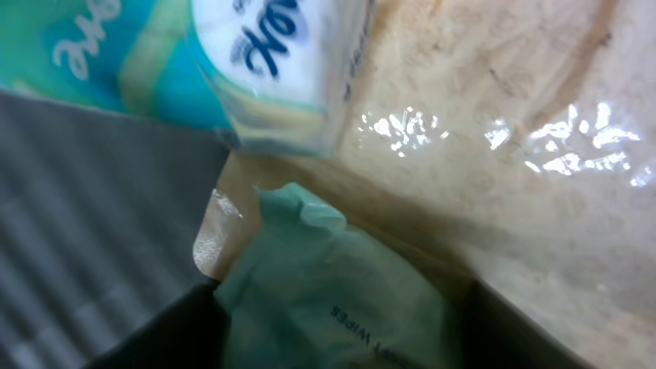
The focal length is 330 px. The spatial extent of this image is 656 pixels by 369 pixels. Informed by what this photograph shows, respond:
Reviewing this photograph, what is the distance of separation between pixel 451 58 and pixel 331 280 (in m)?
0.06

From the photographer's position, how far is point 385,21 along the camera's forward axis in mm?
71

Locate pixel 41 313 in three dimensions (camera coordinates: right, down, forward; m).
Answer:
(-0.087, 0.039, 0.100)

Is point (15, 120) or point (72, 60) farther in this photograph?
point (15, 120)

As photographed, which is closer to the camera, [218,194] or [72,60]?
[72,60]

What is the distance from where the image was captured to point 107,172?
95mm

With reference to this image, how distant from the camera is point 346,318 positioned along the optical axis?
7.5cm

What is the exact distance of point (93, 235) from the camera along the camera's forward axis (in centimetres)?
9.7

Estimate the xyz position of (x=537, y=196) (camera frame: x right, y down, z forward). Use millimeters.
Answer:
(47, 2, 75)

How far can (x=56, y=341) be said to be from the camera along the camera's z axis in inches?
3.98

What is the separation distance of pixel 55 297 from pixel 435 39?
0.418ft

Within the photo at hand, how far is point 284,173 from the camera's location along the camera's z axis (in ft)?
0.28

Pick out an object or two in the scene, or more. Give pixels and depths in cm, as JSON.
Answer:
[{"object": "glossy blue-and-white tissue pack", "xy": [205, 51], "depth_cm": 5.2}]

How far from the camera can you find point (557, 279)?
3.19 inches

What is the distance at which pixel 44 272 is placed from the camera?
0.10 meters

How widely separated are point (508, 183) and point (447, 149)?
0.62 inches

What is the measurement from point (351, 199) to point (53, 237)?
0.09m
